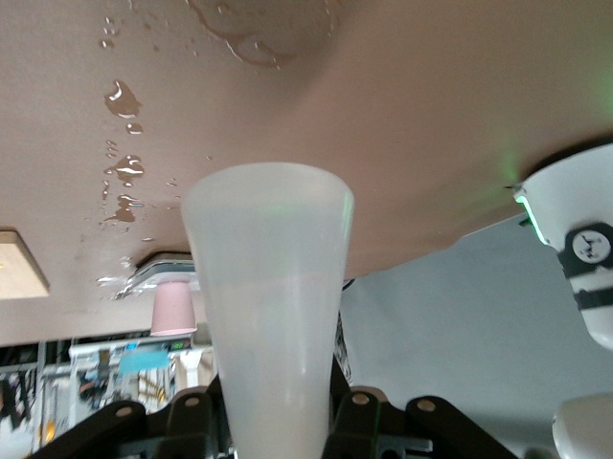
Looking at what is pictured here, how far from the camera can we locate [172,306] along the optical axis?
61.9cm

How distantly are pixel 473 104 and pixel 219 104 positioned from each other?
0.726 feet

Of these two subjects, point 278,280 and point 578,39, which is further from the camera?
point 578,39

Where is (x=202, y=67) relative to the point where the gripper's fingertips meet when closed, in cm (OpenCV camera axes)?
(-5.8, -16.6, 7.4)

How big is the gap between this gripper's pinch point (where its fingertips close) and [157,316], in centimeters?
52.2

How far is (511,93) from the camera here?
0.320m

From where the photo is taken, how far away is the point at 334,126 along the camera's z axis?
1.083 ft

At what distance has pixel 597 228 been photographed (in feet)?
1.409

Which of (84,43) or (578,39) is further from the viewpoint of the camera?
(578,39)

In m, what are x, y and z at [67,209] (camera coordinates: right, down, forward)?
(-0.265, -0.023, 0.404)

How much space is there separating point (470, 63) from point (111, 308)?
109.4cm

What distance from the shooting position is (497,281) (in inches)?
55.80

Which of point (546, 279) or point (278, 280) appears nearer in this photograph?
point (278, 280)

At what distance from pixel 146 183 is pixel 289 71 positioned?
20.3 cm

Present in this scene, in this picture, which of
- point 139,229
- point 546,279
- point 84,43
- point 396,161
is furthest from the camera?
point 546,279

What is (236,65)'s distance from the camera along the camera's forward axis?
241 millimetres

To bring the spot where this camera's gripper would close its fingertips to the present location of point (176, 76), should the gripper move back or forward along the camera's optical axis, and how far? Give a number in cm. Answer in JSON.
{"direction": "forward", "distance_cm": 7.9}

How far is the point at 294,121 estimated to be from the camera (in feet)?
1.024

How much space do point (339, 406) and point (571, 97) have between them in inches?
14.71

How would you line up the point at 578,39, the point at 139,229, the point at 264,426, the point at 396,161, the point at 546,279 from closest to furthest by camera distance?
1. the point at 264,426
2. the point at 578,39
3. the point at 396,161
4. the point at 139,229
5. the point at 546,279

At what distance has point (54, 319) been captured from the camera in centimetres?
108.3

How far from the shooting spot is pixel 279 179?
12.0cm

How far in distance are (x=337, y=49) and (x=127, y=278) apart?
2.207 feet

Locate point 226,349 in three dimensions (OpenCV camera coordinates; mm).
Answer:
(-28, 41, 128)

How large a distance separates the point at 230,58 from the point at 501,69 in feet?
0.680

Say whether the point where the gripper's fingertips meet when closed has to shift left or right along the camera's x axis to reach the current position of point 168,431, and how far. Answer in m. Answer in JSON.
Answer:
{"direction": "left", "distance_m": 0.028}

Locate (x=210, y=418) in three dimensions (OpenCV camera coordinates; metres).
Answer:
(-0.030, 0.056, 0.110)
